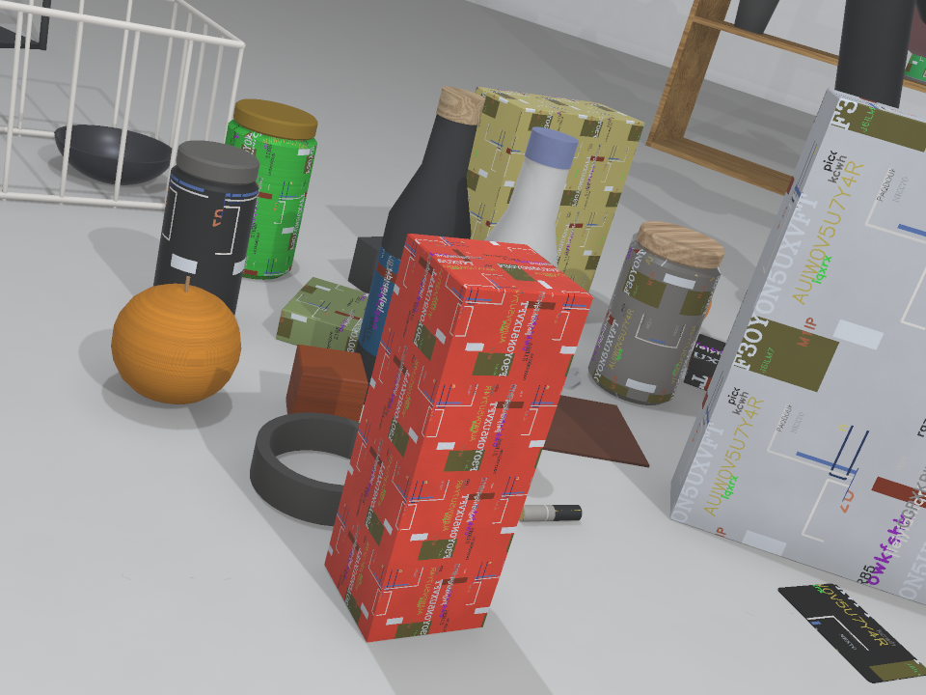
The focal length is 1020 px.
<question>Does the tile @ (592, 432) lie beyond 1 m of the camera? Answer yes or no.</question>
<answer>no</answer>
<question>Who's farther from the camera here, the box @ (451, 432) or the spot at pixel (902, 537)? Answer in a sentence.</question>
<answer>Depth comparison of the box @ (451, 432) and the spot at pixel (902, 537): the farther is the spot at pixel (902, 537).</answer>
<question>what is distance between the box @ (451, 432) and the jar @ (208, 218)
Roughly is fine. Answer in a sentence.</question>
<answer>The box @ (451, 432) and the jar @ (208, 218) are 0.35 m apart.</answer>
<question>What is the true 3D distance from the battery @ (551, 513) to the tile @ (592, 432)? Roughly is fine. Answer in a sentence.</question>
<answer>The distance from the battery @ (551, 513) to the tile @ (592, 432) is 0.15 m.</answer>
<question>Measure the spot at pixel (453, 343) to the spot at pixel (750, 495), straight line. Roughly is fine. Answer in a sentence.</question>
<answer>The real-world distance between the spot at pixel (453, 343) and the spot at pixel (750, 495) is approximately 0.33 m.</answer>
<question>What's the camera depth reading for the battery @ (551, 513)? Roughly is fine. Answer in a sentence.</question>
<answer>The estimated depth of the battery @ (551, 513) from the camera is 0.66 m.</answer>
